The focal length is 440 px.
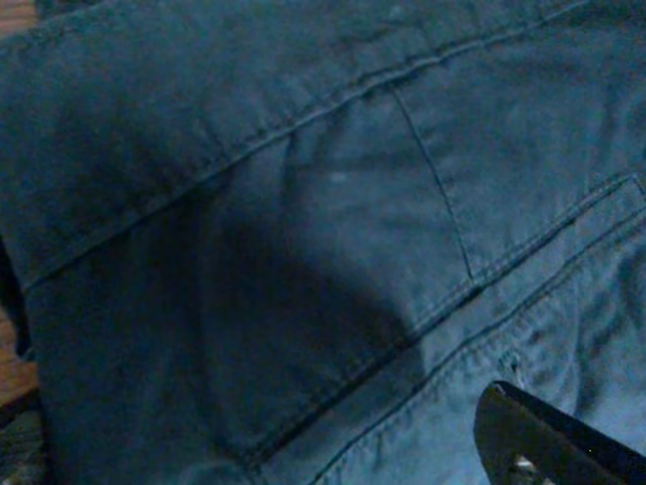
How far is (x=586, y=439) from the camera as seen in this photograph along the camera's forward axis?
70 mm

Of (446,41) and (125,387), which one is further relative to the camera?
(446,41)

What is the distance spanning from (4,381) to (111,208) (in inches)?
1.74

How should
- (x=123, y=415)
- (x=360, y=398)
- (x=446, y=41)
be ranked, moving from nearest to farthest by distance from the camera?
(x=123, y=415) < (x=360, y=398) < (x=446, y=41)

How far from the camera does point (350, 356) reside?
0.336 ft

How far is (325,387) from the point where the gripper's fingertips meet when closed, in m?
0.011

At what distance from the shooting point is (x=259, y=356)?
0.311 feet

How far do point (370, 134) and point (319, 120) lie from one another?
0.046 ft

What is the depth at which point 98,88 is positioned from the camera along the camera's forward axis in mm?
89

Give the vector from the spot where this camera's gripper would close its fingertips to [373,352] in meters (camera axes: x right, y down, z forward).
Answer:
(0.022, -0.009, 0.011)

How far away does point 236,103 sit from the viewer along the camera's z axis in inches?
3.94

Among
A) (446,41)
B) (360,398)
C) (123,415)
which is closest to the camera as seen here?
(123,415)

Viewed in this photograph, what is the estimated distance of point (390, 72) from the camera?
0.117 metres

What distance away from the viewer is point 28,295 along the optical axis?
0.264 feet

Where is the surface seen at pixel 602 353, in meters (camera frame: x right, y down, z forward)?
(0.083, 0.033, 0.138)

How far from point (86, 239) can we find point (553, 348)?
12.5 cm

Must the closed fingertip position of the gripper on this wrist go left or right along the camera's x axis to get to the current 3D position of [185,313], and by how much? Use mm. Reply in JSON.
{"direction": "left", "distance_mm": 20}

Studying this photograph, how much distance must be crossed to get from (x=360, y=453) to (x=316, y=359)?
0.024m

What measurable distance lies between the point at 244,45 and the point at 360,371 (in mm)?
82

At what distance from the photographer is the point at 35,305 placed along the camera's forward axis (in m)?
0.080

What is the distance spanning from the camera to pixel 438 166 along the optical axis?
12.0 cm

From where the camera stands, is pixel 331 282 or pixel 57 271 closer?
pixel 57 271

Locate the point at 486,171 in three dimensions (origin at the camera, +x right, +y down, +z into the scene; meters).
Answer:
(0.045, -0.020, 0.126)

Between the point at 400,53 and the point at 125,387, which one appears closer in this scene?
the point at 125,387

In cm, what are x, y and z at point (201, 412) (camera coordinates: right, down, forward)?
(-2.5, 3.5, 8.8)

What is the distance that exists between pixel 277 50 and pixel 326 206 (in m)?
0.040
